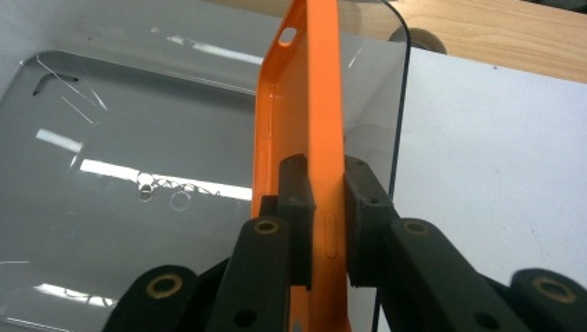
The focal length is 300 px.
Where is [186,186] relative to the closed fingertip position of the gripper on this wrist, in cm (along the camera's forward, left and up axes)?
(7.6, 7.5, -0.6)

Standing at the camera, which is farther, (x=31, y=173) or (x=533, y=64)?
(x=533, y=64)

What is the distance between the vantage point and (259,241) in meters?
0.065

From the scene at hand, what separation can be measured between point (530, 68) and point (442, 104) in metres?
0.119

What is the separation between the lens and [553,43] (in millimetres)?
277

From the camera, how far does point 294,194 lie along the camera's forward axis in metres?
0.080

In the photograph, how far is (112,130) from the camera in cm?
19.4

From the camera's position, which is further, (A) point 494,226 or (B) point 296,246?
(A) point 494,226

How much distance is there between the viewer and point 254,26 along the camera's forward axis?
0.745 ft

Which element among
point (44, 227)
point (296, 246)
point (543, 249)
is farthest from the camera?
point (543, 249)

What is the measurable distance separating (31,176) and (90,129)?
43mm

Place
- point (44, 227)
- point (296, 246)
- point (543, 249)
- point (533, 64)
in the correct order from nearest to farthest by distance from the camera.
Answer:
point (296, 246), point (44, 227), point (543, 249), point (533, 64)

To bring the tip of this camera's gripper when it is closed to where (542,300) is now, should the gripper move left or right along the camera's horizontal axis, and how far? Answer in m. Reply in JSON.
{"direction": "right", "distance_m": 0.035}

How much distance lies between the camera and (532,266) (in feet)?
0.628

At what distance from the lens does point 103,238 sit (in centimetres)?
17.5

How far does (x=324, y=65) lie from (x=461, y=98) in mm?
172

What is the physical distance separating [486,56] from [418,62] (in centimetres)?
8.5

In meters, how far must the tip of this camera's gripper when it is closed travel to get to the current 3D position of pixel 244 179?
0.089

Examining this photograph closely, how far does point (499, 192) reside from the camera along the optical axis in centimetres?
20.4

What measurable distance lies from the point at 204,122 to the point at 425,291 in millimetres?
177

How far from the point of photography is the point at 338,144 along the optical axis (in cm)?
9.2

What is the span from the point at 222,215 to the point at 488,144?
19.1cm

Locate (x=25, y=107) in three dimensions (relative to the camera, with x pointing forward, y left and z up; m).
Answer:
(0.194, 0.173, 0.038)

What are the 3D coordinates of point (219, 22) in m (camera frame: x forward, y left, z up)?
(0.226, 0.055, 0.107)

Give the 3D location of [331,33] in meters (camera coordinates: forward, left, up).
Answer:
(0.104, -0.013, 0.046)

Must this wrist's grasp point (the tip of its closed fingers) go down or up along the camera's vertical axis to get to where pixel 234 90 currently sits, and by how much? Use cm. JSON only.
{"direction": "up", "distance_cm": 5.9}

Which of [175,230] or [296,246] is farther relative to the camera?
[175,230]
